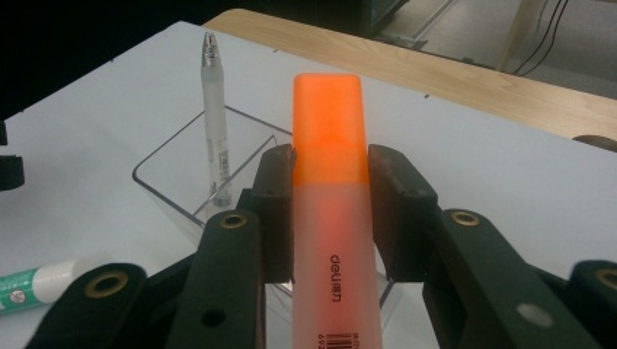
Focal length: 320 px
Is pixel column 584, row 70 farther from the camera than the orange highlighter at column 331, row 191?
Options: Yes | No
Yes
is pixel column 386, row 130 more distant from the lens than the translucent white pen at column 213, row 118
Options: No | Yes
Yes
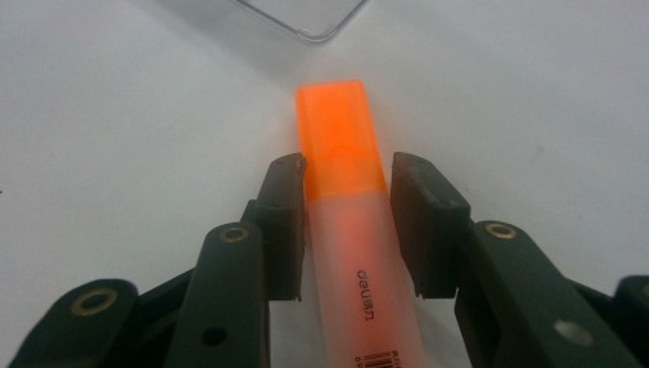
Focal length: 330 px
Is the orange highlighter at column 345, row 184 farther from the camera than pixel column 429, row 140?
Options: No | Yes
No
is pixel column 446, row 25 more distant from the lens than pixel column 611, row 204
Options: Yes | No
Yes
